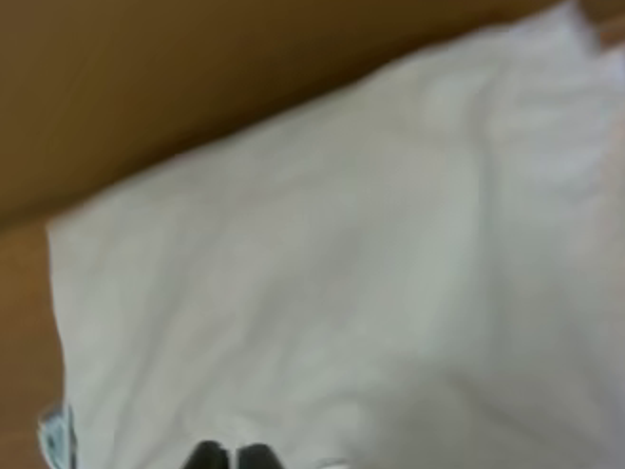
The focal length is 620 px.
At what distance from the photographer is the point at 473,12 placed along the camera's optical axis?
0.350m

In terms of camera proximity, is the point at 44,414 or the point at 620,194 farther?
the point at 44,414

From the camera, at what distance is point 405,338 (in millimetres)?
233

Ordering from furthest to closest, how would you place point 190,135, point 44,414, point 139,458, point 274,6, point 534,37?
point 190,135
point 44,414
point 274,6
point 534,37
point 139,458

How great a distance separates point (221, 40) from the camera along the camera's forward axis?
300 mm

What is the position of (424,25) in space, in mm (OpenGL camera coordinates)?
(59, 113, -346)

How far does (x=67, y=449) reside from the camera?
0.221 meters

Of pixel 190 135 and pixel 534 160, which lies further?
pixel 190 135

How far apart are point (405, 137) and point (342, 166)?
27 mm

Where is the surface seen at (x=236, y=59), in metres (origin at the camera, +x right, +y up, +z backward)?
(-0.040, 0.090, -0.316)

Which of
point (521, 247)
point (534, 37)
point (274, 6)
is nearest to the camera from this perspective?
point (521, 247)

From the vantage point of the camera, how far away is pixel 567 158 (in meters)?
0.239

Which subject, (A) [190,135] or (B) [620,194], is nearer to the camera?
(B) [620,194]

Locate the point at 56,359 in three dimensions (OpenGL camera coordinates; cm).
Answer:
(-14.5, -7.1, -33.1)

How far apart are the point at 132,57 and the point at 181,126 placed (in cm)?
6.7

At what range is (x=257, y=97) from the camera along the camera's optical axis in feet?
1.152

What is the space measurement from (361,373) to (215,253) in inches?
2.80

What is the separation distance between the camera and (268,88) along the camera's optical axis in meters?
0.348

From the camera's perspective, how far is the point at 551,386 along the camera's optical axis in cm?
23.0

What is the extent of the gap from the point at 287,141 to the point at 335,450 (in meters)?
0.123

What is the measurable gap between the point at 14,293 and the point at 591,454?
304 millimetres

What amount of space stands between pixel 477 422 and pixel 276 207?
0.108m

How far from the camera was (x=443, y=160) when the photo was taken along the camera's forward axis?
24.6 centimetres
